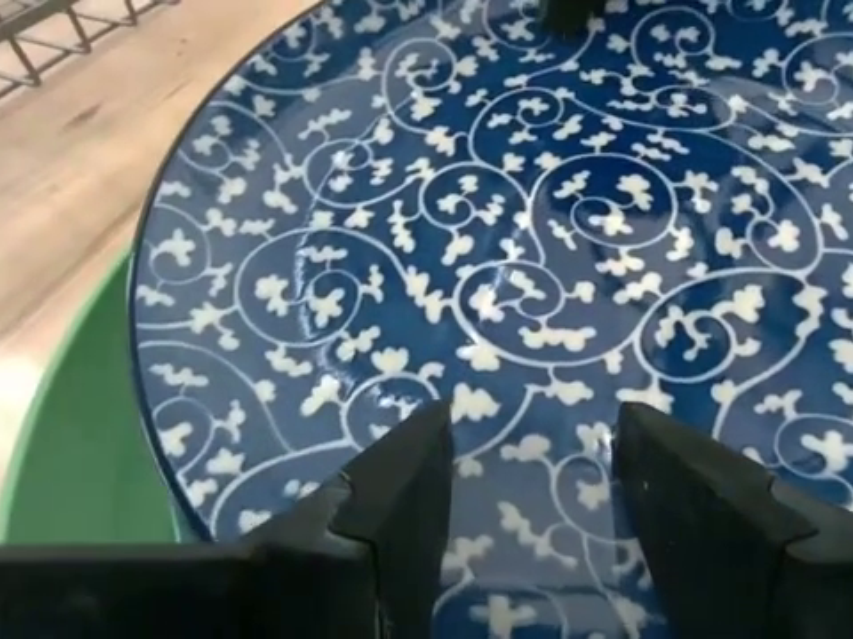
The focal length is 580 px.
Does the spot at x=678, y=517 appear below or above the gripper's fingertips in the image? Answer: In the image, the spot at x=678, y=517 is below the gripper's fingertips.
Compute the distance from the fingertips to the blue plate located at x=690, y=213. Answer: Straight-line range from the fingertips to the blue plate located at x=690, y=213: 6.4 centimeters.
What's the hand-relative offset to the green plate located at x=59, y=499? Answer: In gripper coordinates, the offset from the fingertips to the green plate located at x=59, y=499 is 8.6 centimeters to the left, 0.9 centimeters down and 1.2 centimeters back.
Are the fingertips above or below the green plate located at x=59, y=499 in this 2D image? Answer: The fingertips appear above the green plate located at x=59, y=499 in the 2D image.
